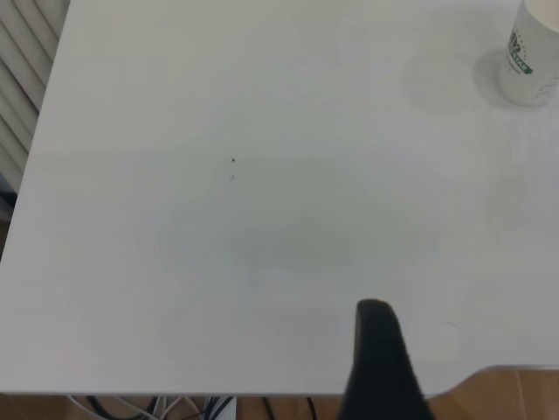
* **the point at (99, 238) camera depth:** 50cm
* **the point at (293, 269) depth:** 49cm
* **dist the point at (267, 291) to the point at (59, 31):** 44cm
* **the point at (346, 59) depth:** 60cm
